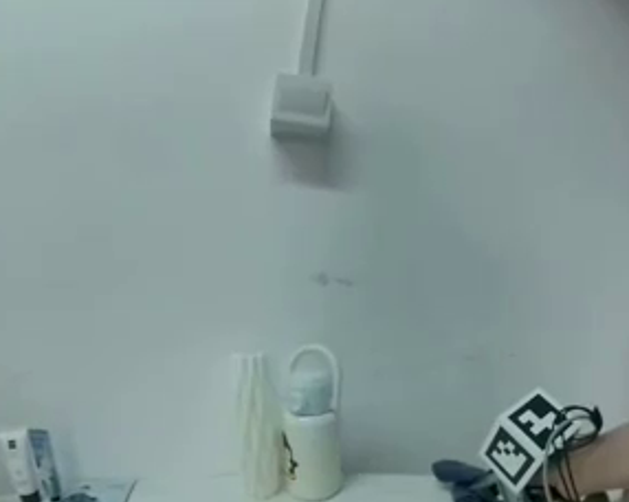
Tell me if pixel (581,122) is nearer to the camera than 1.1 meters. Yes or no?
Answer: yes
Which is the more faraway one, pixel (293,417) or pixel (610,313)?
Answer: Checking pixel (293,417) against pixel (610,313), the farther from the camera turns out to be pixel (610,313).
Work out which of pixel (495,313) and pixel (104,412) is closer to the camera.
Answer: Between pixel (495,313) and pixel (104,412), the one that comes first in depth is pixel (104,412).
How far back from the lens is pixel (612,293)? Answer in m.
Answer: Looking through the camera, pixel (612,293) is about 0.626 meters away.
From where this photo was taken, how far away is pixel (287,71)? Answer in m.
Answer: Measured from the camera, pixel (287,71) is 0.571 meters away.
